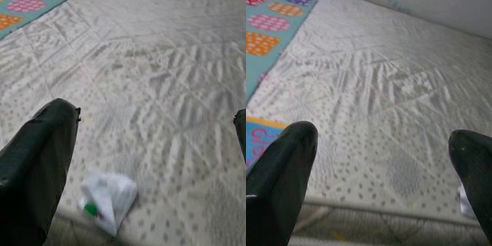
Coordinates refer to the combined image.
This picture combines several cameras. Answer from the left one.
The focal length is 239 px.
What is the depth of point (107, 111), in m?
0.476
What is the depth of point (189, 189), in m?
0.364
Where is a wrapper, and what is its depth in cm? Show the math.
Position in the image: (105, 199)
Endpoints: (81, 185), (128, 210)
Apparent size = √((128 - 81)² + (210 - 185)²) = 53 px
Real size ≈ 7.2 cm
Depth = focal length · real size / apparent size = 239 · 7.2 / 53 = 32.5 cm
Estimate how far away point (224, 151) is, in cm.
42.8
